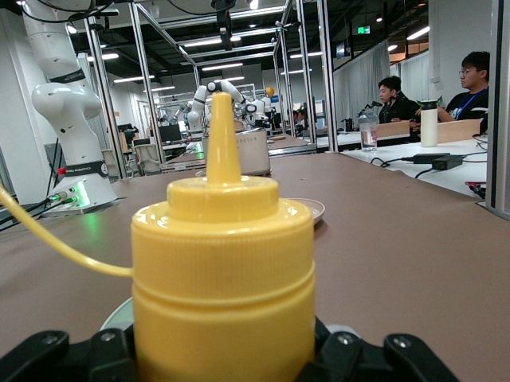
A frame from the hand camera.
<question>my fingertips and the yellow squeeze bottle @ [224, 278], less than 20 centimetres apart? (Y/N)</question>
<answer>Y</answer>
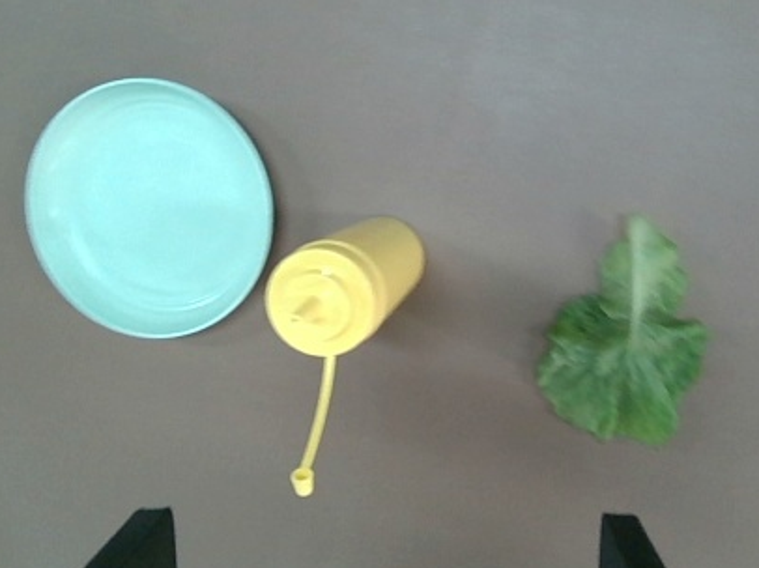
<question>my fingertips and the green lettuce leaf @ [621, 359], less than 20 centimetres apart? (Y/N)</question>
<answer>N</answer>
